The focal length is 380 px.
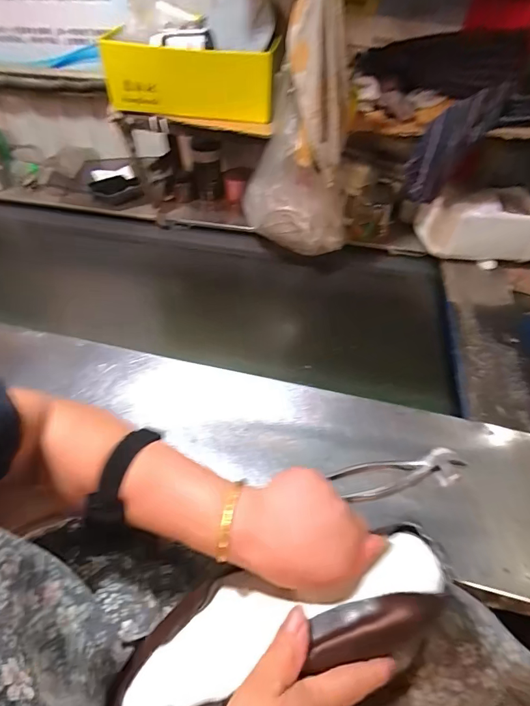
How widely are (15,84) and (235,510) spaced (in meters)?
1.326

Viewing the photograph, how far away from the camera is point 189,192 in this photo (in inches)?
42.62

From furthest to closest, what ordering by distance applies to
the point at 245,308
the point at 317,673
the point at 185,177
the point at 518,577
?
the point at 185,177
the point at 245,308
the point at 518,577
the point at 317,673

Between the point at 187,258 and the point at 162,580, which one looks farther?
the point at 187,258

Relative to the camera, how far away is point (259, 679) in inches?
10.24

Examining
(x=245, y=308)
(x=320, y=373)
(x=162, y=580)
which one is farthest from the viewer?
(x=245, y=308)

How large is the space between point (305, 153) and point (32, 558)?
0.674 meters

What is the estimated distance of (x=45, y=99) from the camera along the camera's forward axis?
1.054m

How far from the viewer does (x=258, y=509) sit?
0.313 meters

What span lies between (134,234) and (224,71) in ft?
1.480

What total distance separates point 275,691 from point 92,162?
1.268 meters

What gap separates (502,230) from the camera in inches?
32.93

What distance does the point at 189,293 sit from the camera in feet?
3.232

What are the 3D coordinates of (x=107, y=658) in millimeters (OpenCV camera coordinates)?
(-117, 226, 290)

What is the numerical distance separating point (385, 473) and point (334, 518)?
0.777 ft

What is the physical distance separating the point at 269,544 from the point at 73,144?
1326 millimetres

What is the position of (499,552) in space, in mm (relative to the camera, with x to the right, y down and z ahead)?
(276, 235, 469)

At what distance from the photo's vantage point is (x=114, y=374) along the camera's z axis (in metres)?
0.633

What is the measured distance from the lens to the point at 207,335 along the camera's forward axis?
1019mm

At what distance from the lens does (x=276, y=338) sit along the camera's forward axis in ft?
3.154

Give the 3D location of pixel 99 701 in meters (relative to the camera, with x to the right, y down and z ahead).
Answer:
(-0.118, 0.247, 0.280)

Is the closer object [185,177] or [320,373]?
[320,373]
